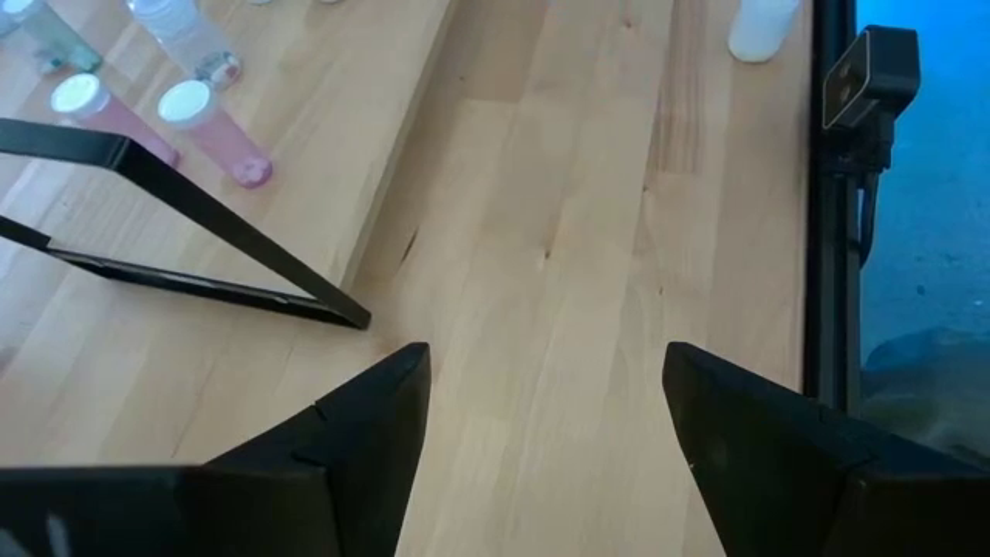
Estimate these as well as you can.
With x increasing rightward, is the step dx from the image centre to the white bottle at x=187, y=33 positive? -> No
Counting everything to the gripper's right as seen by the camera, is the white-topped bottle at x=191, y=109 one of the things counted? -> No
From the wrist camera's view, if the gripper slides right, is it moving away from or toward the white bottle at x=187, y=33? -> Away from
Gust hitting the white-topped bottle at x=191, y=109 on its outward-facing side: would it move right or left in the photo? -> Right
